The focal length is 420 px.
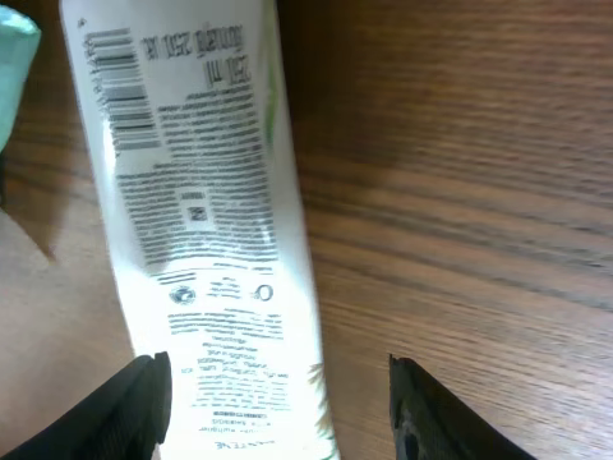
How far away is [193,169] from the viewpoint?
110 mm

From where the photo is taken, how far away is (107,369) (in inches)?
8.16

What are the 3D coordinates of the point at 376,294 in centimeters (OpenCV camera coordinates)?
(2.3, 2.2, 14.1)

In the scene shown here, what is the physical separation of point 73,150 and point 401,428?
0.155 metres

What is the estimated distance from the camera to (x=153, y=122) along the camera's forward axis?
0.105 m

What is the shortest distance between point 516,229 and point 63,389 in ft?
0.809

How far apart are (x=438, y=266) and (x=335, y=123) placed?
0.176 feet

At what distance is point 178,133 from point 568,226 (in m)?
0.106

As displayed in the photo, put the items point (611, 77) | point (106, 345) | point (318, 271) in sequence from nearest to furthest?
point (611, 77) → point (318, 271) → point (106, 345)

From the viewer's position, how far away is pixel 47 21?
144mm

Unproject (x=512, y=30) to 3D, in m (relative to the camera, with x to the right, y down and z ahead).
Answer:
(0.049, -0.048, 0.103)

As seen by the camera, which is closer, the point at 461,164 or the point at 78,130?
the point at 461,164

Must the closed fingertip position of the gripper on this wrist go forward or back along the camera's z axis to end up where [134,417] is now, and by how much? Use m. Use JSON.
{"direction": "back", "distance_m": 0.018}

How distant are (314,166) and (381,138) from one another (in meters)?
0.022

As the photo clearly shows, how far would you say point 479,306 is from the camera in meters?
0.131

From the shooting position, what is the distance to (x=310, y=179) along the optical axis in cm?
13.4

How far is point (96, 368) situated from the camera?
0.210m

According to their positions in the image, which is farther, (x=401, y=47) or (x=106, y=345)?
(x=106, y=345)

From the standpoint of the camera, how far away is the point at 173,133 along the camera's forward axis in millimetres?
106

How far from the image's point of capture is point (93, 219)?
17.1 cm

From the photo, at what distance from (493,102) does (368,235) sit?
0.051 m

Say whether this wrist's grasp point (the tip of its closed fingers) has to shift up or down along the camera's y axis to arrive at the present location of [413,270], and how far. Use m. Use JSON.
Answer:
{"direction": "up", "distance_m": 0.022}

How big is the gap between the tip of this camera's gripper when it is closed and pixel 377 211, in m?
0.062

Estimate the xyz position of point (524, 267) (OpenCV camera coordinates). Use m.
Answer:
(0.062, 0.011, 0.123)

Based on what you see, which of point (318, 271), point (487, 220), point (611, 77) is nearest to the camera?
point (611, 77)

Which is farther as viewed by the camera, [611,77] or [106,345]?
[106,345]

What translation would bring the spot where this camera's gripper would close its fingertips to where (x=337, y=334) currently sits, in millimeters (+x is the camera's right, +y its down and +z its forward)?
(20, 3, 58)
